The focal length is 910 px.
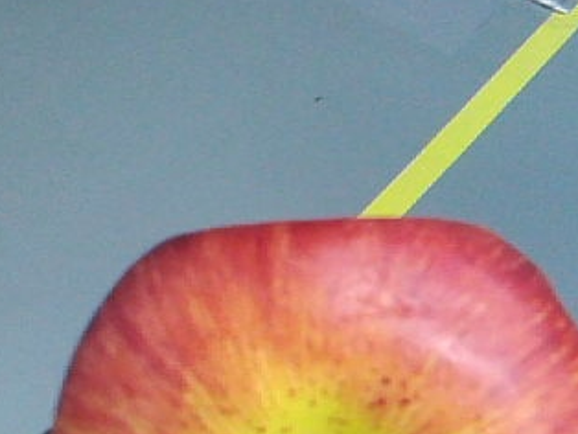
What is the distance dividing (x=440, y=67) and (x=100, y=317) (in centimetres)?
149.5

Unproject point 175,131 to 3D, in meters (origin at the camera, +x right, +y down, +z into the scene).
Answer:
(-0.190, -0.143, 1.558)

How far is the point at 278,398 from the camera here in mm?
101

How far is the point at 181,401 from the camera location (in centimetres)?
10.1

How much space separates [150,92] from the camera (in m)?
1.617

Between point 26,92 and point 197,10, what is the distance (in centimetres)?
34.3

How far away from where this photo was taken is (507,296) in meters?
0.106

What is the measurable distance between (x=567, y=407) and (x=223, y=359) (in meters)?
0.039

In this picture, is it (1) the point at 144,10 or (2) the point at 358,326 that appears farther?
(1) the point at 144,10

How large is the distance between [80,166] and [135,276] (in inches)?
57.59

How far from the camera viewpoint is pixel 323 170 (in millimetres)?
1464

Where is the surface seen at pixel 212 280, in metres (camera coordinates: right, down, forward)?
(-0.009, 0.008, 0.113)

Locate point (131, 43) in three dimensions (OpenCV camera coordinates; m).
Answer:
(-0.284, -0.314, 1.696)

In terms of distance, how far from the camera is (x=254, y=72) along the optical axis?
5.283 ft

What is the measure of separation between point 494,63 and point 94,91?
694 mm

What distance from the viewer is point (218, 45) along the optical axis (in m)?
1.662

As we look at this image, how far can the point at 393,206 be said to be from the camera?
4.534ft

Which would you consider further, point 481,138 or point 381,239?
point 481,138

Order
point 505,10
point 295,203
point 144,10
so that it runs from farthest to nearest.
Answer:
point 144,10 → point 505,10 → point 295,203

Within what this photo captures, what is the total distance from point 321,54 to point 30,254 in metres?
0.598

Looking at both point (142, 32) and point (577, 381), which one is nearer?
point (577, 381)

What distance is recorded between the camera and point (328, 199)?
1.429 metres

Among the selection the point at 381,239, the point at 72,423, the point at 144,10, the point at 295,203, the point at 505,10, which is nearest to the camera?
the point at 72,423
